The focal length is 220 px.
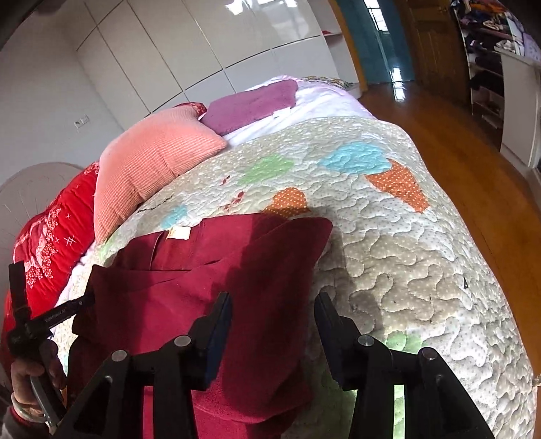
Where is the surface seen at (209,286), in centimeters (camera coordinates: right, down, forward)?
(-5.8, 6.3, 19.7)

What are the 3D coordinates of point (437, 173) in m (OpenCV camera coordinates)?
(0.851, -0.264, 0.888)

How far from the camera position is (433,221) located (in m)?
0.173

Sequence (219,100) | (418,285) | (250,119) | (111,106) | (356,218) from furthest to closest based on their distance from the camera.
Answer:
(111,106) → (219,100) → (250,119) → (356,218) → (418,285)

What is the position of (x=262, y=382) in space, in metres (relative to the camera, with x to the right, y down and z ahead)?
(-0.005, 0.101, 0.110)

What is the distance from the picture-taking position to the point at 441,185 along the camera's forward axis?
0.826 meters

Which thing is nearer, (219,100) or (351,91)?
(219,100)

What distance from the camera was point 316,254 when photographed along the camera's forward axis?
0.575 ft

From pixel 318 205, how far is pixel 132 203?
1.498 feet

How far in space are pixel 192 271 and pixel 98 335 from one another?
17.4 cm

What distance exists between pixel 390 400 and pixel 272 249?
5.87 inches

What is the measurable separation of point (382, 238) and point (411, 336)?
88 mm

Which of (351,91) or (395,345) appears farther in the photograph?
(351,91)

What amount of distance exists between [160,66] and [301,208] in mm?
2119

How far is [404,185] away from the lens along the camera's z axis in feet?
0.698

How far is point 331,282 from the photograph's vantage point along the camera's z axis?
166mm

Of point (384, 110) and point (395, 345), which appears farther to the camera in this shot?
point (384, 110)

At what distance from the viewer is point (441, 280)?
0.420 feet

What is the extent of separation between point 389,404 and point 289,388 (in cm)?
9.1

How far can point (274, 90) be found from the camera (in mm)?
658

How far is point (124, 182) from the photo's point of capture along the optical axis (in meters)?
0.432

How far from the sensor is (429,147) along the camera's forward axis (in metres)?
1.048

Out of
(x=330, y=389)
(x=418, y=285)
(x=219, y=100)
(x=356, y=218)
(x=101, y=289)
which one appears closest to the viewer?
(x=330, y=389)
